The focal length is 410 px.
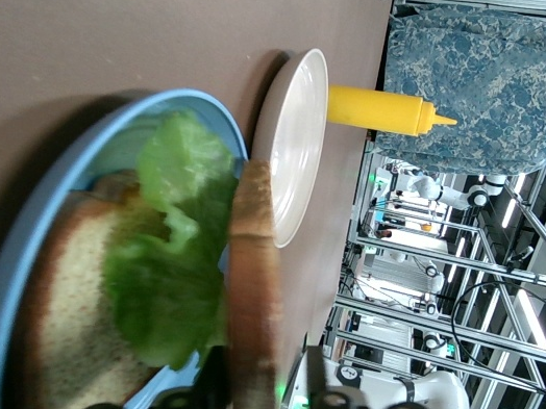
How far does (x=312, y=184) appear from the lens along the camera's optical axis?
0.512 meters

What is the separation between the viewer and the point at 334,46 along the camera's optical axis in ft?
1.923

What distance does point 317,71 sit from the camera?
1.409 ft

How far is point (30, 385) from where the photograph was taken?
138mm

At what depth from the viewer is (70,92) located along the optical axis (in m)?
0.157

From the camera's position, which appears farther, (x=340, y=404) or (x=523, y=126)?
(x=523, y=126)

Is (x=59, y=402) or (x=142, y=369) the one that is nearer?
(x=59, y=402)

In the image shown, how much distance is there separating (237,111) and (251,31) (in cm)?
6.0

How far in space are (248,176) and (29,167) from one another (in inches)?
3.12

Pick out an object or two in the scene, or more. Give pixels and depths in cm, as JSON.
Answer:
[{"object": "lettuce", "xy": [169, 264], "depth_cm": 18.0}, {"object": "plate", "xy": [18, 273], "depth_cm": 12.3}, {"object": "top slice", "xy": [253, 314], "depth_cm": 11.7}]

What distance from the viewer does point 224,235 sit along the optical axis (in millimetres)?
196

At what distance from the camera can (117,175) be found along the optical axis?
17.9 cm

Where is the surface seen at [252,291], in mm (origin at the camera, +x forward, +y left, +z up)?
(118, 6, -26)

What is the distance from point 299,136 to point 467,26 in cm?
125.2

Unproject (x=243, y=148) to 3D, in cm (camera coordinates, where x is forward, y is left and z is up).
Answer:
(26.0, 1.9, 3.6)

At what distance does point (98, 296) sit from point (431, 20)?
157.1 centimetres

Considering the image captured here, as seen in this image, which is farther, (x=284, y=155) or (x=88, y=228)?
(x=284, y=155)

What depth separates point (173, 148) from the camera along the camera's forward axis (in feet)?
0.588
